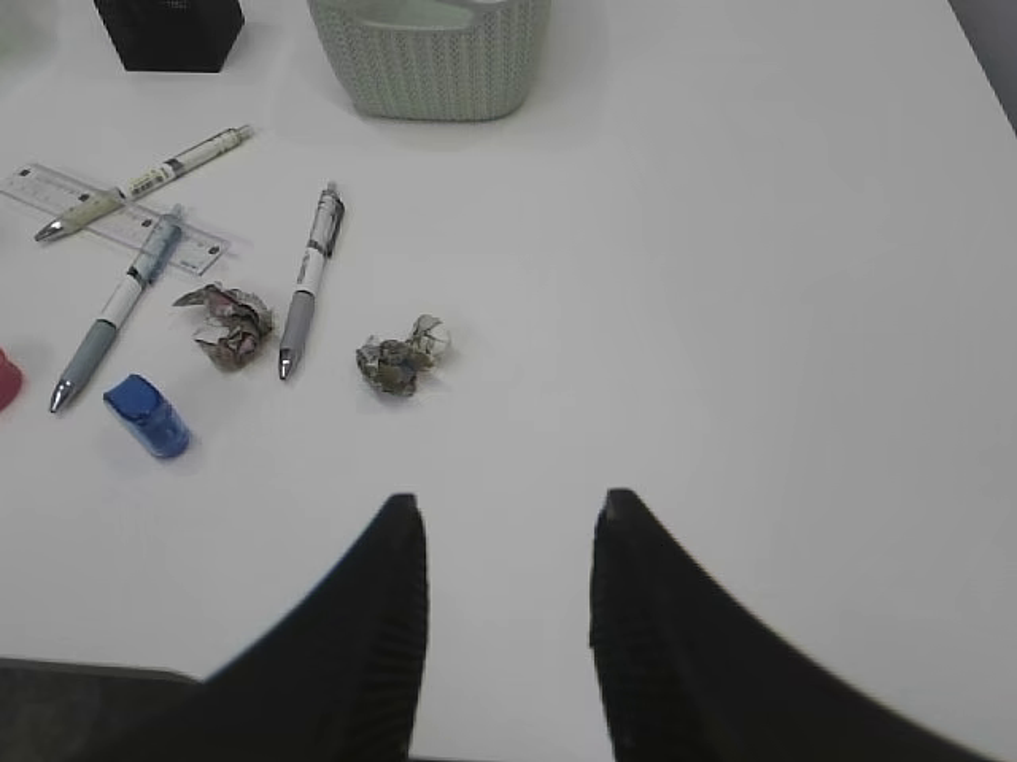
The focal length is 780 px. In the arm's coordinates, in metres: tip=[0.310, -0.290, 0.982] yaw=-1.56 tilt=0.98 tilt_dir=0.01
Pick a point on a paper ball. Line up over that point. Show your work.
Paper ball: at (406, 357)
Where the gripper would land: (502, 711)
Offset right in the image ≈ -0.046 m
Offset up in the image ≈ 0.162 m
Image right, in the arm's axes = (cos(yaw), sin(yaw)) = (cos(-1.56), sin(-1.56)) = (0.011, -1.000)
Image up, in the arm's axes = (-sin(yaw), cos(yaw)) = (1.000, 0.011)
Move = offset right × image right + offset up × image up = -0.046 × (0.011, -1.000) + 0.162 × (1.000, 0.011) = (0.161, 0.048) m
New position = tip + move = (0.310, -0.290) + (0.161, 0.048) = (0.471, -0.242) m
Length of the move = √(0.161² + 0.048²) = 0.168 m
Lined up already (within 0.02 m)? 0.168 ≥ 0.02, so no
